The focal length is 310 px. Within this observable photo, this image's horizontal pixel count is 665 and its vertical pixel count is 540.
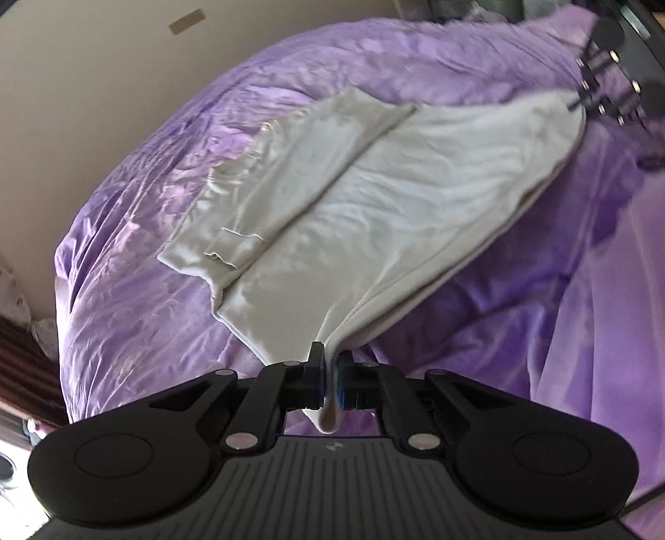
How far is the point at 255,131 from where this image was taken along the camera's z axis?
0.655 meters

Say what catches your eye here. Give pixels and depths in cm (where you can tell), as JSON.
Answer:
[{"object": "beige wall", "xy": [104, 63]}, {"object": "dark curtain", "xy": [25, 374]}, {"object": "purple bedspread", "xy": [138, 282], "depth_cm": 49.0}, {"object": "cream long-sleeved shirt", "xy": [373, 208], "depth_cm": 39.7}]

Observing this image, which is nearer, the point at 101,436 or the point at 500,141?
the point at 101,436

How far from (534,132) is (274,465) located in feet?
1.271

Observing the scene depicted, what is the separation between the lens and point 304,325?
1.026 ft

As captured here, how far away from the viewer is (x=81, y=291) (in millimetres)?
517

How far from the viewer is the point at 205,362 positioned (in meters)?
0.330

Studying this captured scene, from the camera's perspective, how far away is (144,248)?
543 millimetres

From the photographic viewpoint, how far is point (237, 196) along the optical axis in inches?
20.92

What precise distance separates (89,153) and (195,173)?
56.24 inches

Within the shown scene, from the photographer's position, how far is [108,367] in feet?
1.248

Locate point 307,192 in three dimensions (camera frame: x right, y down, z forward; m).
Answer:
(-0.040, -0.131, 0.469)

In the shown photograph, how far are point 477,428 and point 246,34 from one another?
242.4cm

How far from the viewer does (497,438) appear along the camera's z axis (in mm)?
56

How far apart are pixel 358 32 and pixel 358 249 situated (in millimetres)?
963

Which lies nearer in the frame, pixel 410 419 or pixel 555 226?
pixel 410 419

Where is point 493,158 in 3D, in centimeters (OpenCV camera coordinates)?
(18.8, -14.0, 31.3)

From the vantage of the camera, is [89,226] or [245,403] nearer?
[245,403]
